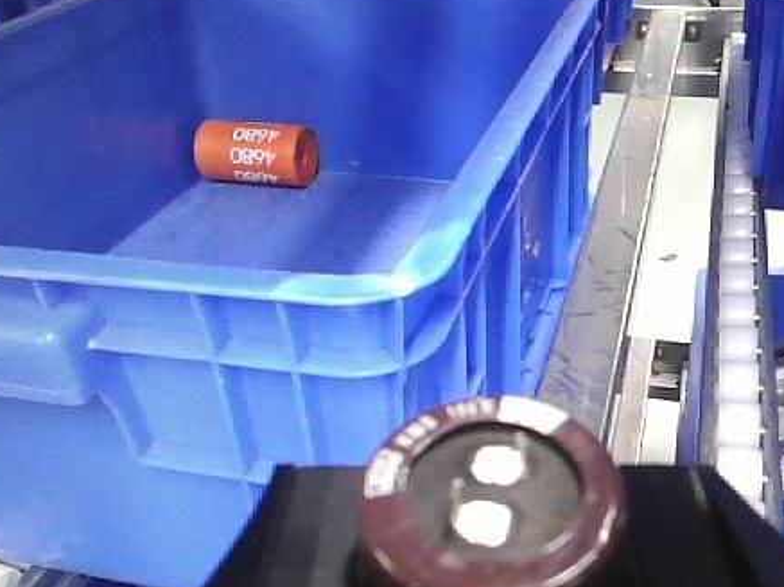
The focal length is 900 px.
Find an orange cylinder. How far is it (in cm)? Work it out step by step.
Location: (259, 155)
Edges: (193, 149), (319, 157)
Size in pixels = sqrt((319 - 193)^2 + (157 - 149)^2) = 126 px
Real size ≈ 9.3 cm
Distance = focal length * real size / size in pixels = 900 * 9.3 / 126 = 66.4 cm
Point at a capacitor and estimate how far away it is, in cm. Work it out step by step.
Location: (492, 508)
Edges: (370, 572), (616, 572)
Size in pixels = 616 - 370 = 246 px
Real size ≈ 2.5 cm
Distance = focal length * real size / size in pixels = 900 * 2.5 / 246 = 9.1 cm
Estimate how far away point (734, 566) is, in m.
0.107
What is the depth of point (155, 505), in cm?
32.4
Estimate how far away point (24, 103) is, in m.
0.515
